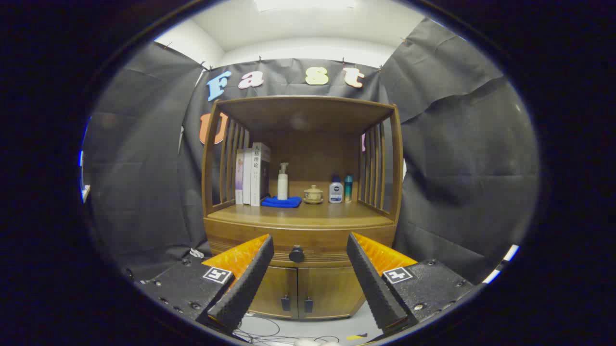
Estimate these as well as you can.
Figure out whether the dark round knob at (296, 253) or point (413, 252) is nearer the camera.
dark round knob at (296, 253)
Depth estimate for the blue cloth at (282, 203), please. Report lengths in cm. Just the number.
58.3
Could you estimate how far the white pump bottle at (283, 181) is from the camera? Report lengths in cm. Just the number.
66.4
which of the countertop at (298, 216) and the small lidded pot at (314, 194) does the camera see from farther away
small lidded pot
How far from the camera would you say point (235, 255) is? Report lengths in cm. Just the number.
9.2
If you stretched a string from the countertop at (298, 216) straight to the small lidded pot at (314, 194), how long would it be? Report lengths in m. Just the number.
0.211
